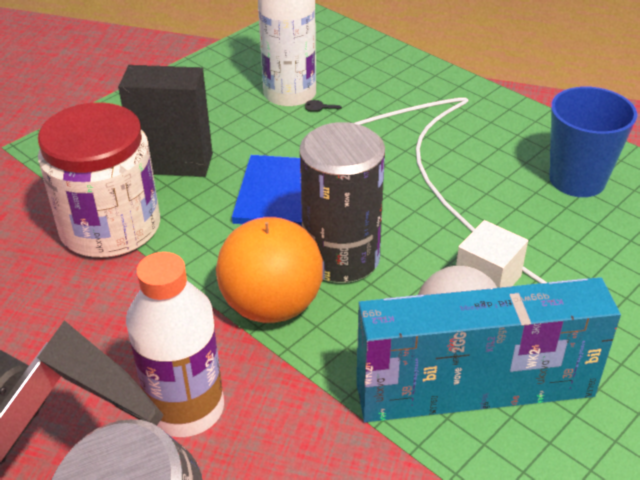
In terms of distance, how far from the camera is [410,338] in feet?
1.918

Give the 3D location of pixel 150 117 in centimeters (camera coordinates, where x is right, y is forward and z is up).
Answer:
(-15.4, 81.2, 11.2)

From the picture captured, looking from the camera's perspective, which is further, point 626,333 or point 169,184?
point 169,184

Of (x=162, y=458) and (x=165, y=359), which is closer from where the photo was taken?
(x=162, y=458)

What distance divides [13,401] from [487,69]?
1865 millimetres

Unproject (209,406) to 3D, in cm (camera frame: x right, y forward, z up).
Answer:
(-7.8, 62.7, -11.7)

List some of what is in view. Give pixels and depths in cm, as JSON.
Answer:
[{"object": "key", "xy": [319, 106], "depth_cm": 93.7}, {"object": "bottle", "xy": [175, 346], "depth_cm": 57.1}]

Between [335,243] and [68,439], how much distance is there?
249 millimetres

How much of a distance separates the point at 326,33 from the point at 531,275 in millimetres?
448

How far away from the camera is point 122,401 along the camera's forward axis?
51.9 centimetres

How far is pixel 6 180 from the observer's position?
0.856m

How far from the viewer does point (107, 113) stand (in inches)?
29.39

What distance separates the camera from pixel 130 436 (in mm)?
491

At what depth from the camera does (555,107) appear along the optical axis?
0.806 m

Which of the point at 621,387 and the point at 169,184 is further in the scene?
the point at 169,184

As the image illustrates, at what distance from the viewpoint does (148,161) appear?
75.0 centimetres

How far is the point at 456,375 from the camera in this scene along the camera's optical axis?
61.7 cm

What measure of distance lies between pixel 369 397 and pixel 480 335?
91 mm
